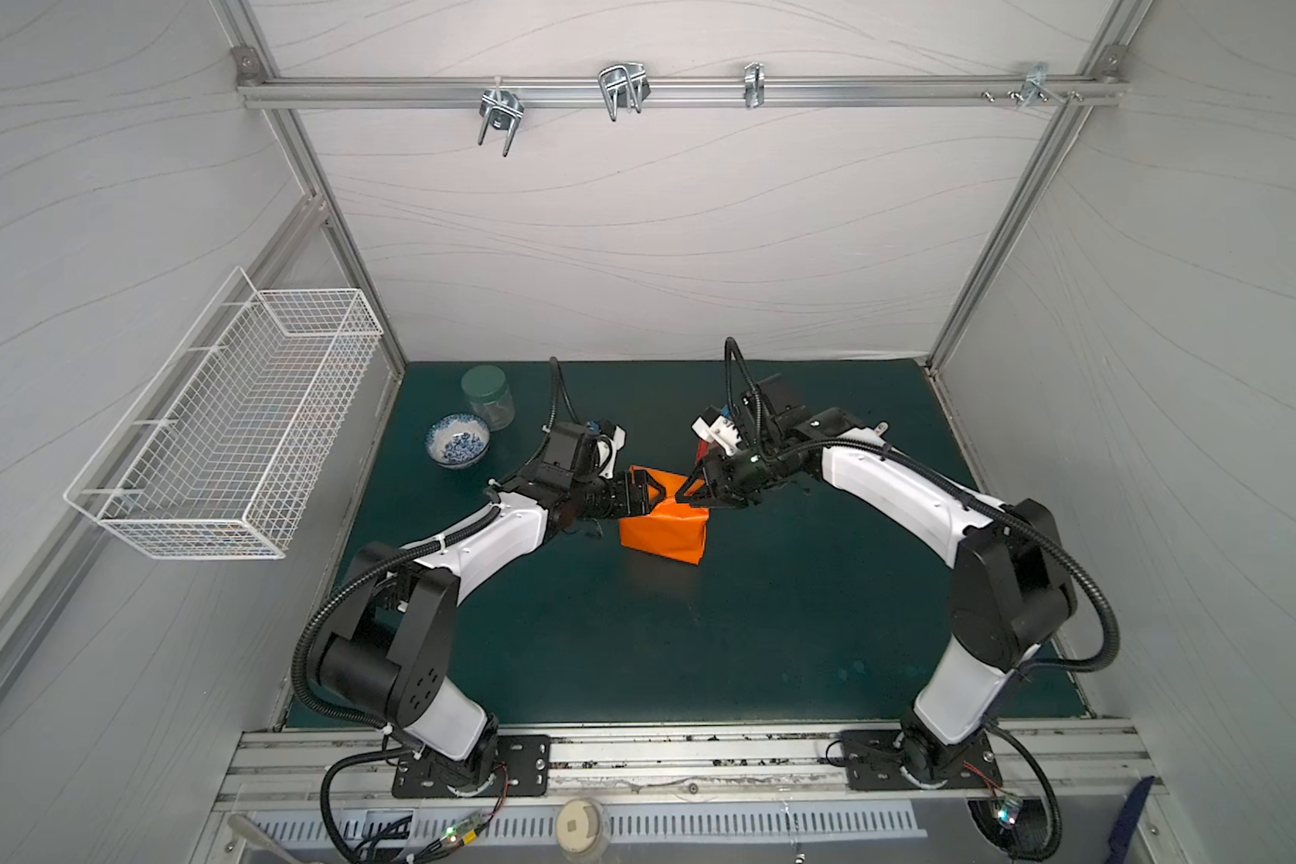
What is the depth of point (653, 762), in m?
0.765
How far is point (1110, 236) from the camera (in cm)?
81.6
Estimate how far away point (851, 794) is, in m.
0.735
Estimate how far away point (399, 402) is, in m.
1.189
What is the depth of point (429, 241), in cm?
103.4
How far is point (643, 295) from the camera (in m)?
1.142
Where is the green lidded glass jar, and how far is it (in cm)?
(486, 388), 105.6 cm
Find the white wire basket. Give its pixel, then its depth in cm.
(206, 458), 68.2 cm
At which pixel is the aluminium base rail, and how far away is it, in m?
(260, 764), 0.764 m
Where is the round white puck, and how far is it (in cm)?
(578, 821), 62.0 cm
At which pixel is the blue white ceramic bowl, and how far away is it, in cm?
(457, 440), 109.5 cm
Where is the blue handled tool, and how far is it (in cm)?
(1118, 841), 70.3 cm
